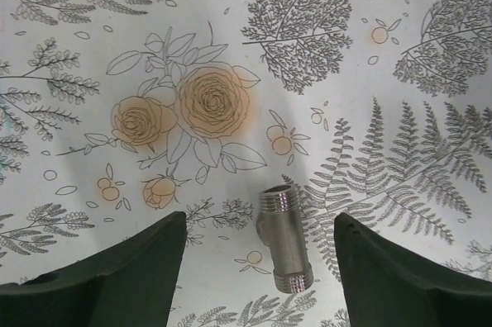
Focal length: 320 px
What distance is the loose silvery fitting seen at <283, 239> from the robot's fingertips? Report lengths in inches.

Measured at the fingertips, my distance to the loose silvery fitting seen at <283, 239> is 0.7 in.

